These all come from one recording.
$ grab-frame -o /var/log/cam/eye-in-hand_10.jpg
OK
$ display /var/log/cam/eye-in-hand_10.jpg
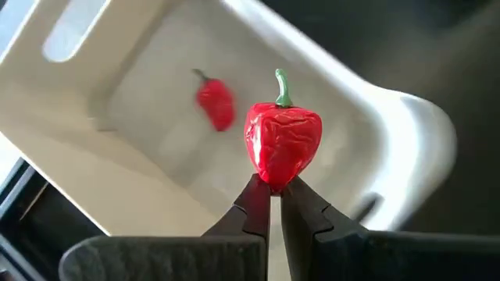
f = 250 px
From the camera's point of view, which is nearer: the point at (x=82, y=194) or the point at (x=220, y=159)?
The point at (x=82, y=194).
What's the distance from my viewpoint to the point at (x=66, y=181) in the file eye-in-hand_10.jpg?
0.132 metres.
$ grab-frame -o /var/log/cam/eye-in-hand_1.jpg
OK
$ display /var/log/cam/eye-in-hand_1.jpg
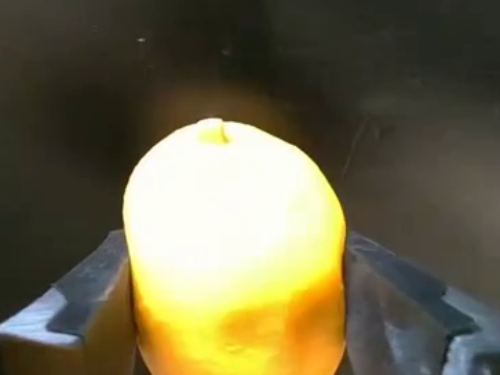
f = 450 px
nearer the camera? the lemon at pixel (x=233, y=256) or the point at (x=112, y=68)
The lemon at pixel (x=233, y=256).
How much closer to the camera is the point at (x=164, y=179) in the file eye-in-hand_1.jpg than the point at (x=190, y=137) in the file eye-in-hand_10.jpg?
0.106 metres.
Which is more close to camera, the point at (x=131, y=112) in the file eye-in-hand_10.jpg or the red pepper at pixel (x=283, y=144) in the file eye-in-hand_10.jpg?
The red pepper at pixel (x=283, y=144) in the file eye-in-hand_10.jpg.
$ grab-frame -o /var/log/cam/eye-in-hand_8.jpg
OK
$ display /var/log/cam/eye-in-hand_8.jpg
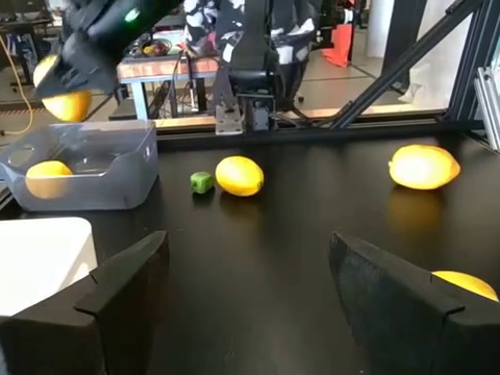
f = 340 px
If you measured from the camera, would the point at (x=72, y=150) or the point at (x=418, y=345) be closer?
The point at (x=418, y=345).
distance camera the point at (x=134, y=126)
0.533 metres.
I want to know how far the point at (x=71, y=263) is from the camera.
0.231 metres.
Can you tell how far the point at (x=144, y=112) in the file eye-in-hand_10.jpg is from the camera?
0.204 metres.
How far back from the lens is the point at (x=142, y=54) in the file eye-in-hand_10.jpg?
0.196 metres.
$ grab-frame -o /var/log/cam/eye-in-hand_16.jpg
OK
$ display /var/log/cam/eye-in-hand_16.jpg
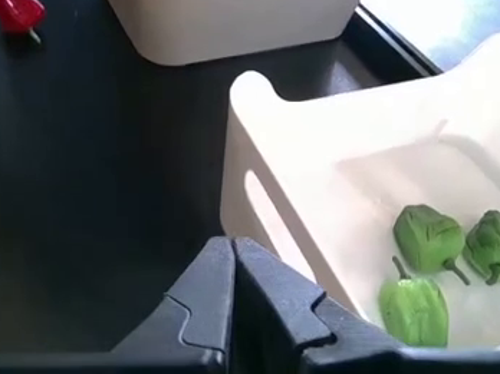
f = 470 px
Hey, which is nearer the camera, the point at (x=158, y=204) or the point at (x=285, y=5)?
The point at (x=158, y=204).
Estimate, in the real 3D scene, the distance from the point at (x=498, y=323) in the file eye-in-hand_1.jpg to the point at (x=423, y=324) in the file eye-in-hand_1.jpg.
0.010 metres.
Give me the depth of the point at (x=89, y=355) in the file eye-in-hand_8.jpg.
0.052 metres.
